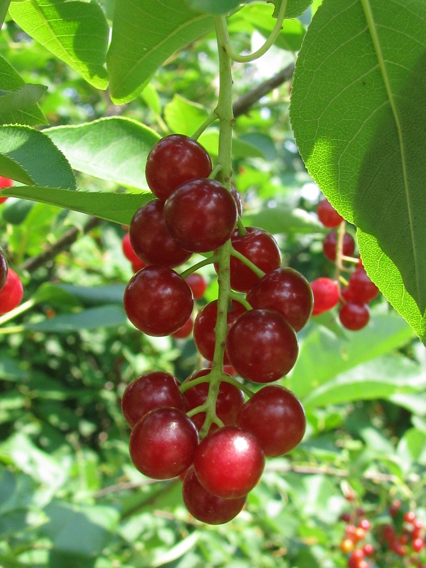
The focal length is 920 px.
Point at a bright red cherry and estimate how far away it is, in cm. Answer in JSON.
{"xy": [229, 462], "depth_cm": 11.8}
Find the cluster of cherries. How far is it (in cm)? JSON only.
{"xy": [249, 345], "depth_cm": 12.3}
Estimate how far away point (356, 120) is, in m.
0.137
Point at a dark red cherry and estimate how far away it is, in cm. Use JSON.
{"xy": [175, 164], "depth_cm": 13.1}
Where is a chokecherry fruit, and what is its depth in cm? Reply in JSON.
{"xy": [200, 215], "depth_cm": 12.2}
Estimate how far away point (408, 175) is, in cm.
13.7
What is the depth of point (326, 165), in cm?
13.9
